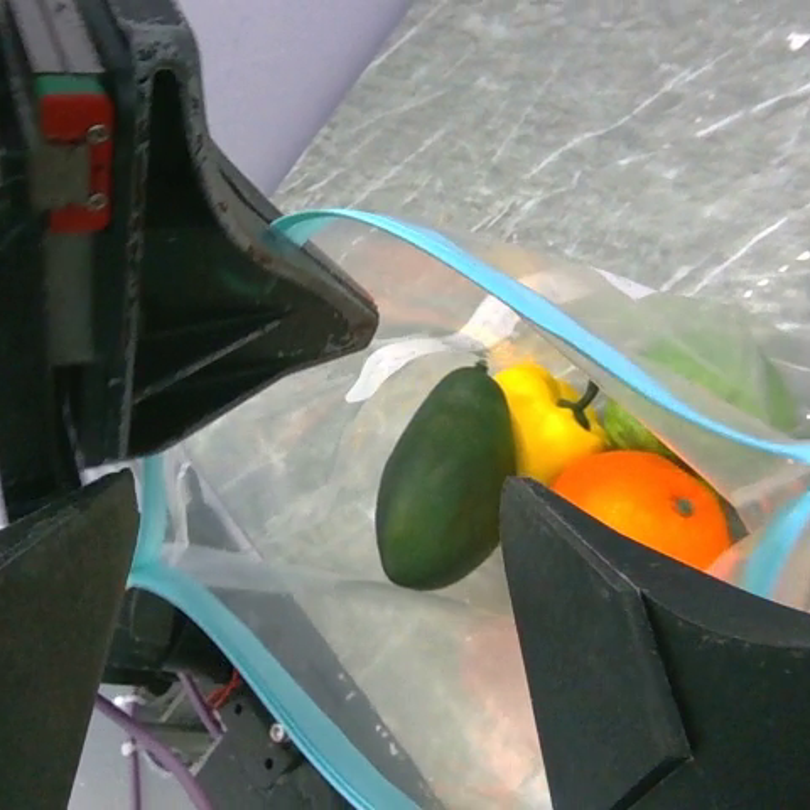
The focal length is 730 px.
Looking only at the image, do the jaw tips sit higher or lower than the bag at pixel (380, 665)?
higher
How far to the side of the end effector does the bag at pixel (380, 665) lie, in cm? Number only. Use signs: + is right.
2.4
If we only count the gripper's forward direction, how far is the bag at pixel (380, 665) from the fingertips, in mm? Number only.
70
